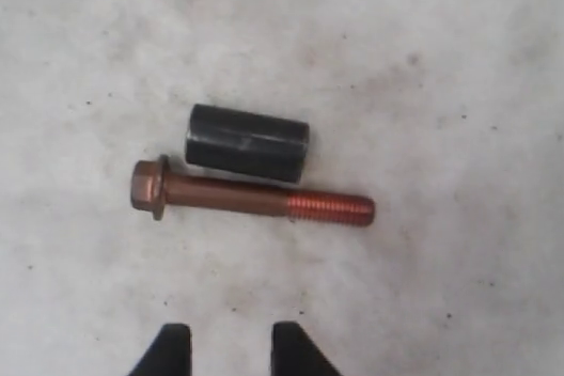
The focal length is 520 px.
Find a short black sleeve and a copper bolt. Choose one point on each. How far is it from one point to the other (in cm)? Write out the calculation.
Short black sleeve: at (247, 142), depth ≈ 14.8 cm
Copper bolt: at (253, 198), depth ≈ 15.7 cm
Offset in the image plane ≈ 1.6 cm
Depth offset = 15.7 - 14.8 = 0.9 cm
Straight-line distance = √(offset in the image plane² + depth offset²) = √(1.6² + 0.9²) = 1.8 cm
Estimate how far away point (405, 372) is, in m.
0.189
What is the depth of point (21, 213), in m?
0.179
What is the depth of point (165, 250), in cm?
18.0
